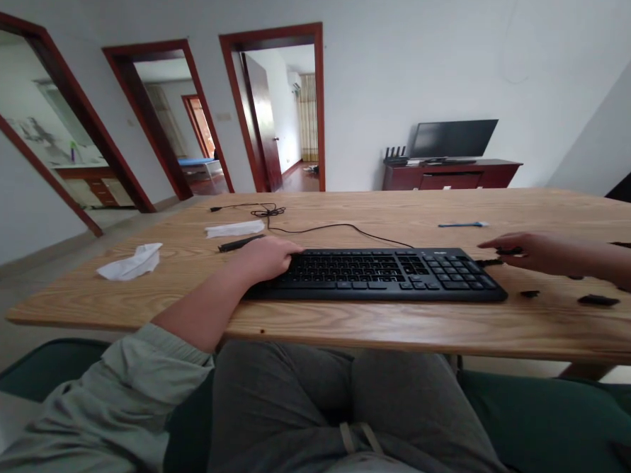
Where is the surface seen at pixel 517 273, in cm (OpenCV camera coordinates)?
(33.0, 8.0, 37.1)

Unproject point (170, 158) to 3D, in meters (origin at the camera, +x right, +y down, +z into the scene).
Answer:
(-1.746, -1.242, 2.567)

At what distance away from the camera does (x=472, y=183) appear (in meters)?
2.240

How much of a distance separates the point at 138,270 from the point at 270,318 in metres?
0.309

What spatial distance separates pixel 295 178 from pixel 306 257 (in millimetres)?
5039

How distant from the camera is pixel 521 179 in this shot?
2216mm

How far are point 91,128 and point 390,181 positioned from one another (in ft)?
9.529

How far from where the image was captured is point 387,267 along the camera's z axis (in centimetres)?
38.3

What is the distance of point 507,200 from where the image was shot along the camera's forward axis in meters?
0.739

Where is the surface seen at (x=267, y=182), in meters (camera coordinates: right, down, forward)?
(-0.645, -0.943, 2.877)

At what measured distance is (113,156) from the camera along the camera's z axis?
2118 mm

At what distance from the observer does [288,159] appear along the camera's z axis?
15.745 ft

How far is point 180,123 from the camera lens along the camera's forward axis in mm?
5097

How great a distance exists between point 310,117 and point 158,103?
141.02 inches

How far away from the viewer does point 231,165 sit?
258.7cm

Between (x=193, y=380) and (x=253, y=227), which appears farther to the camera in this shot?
(x=253, y=227)

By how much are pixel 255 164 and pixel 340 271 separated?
106.62 inches

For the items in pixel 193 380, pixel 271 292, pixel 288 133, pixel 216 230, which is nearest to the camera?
pixel 193 380

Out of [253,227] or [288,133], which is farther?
[288,133]

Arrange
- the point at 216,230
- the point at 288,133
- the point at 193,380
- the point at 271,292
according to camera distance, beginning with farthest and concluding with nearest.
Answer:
the point at 288,133 → the point at 216,230 → the point at 271,292 → the point at 193,380

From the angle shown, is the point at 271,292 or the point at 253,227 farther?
the point at 253,227

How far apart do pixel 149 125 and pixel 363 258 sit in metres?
3.034

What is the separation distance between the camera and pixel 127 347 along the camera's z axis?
211 millimetres
